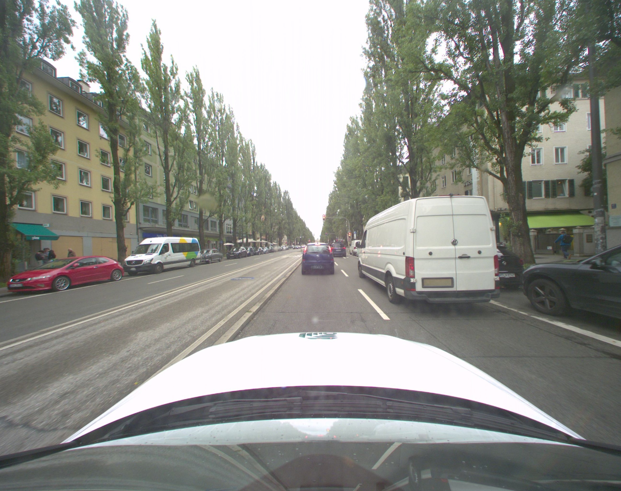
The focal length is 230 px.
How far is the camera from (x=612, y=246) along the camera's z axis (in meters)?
3.80

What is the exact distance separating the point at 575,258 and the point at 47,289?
55.9 ft

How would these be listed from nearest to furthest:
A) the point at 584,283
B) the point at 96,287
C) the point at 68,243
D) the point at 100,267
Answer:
the point at 584,283 < the point at 96,287 < the point at 100,267 < the point at 68,243

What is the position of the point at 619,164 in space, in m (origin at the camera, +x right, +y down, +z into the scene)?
(16.27, -4.22, 12.41)

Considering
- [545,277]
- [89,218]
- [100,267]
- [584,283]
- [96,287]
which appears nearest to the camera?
[584,283]

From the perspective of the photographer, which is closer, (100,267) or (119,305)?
(119,305)

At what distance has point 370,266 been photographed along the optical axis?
8236mm

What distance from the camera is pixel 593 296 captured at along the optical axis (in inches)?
156

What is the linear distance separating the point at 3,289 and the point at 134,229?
19.5 meters

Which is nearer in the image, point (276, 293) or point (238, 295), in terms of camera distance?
point (238, 295)

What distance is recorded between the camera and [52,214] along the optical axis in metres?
19.6

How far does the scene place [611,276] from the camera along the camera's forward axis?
3.73 meters

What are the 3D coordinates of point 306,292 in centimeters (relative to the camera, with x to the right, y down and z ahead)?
(-25, 149, 732)

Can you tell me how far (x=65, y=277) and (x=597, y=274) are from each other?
664 inches

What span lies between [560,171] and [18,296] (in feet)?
123

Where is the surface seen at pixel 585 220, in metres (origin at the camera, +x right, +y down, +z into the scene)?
(22.38, -1.90, 19.18)

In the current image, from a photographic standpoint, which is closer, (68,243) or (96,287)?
(96,287)

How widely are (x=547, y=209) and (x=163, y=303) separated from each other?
99.0 feet

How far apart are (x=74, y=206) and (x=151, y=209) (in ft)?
34.8

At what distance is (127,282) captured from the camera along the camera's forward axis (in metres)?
11.7

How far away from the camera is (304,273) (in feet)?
38.5

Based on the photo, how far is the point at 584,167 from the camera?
1978 centimetres

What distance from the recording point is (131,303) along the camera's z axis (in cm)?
602
